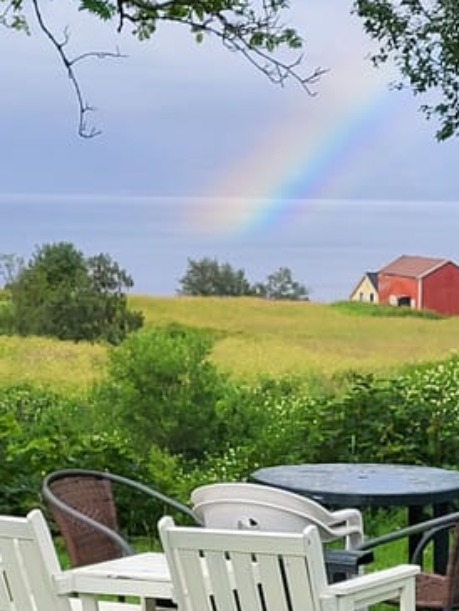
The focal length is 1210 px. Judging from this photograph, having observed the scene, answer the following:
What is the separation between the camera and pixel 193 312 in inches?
573

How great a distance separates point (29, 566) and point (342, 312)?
11313 mm

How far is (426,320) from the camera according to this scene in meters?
15.0

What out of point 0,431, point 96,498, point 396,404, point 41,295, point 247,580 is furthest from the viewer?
point 41,295

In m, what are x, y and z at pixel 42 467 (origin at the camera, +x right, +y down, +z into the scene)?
(-1.19, 1.03, 7.73)

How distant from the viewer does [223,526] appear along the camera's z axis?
4.22m

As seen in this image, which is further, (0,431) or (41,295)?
(41,295)

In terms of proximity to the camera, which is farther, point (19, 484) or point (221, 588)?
point (19, 484)

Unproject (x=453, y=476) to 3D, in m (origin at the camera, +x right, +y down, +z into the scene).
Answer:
(0.98, 0.75, 5.24)

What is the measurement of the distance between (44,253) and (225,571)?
1355cm

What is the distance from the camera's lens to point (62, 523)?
4.45 m

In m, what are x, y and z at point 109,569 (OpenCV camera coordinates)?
(-0.41, 0.92, 4.20)

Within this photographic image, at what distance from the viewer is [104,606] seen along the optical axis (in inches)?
177

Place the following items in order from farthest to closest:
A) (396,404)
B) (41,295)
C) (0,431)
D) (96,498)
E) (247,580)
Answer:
(41,295)
(396,404)
(0,431)
(96,498)
(247,580)

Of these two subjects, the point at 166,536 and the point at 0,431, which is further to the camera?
the point at 0,431

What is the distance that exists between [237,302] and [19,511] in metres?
8.17

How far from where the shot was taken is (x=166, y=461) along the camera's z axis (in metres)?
8.05

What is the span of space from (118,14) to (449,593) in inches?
211

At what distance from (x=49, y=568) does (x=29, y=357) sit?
9.86m

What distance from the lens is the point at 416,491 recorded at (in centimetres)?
476

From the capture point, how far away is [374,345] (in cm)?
1382

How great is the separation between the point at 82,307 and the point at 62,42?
7.88m

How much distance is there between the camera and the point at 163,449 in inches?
371
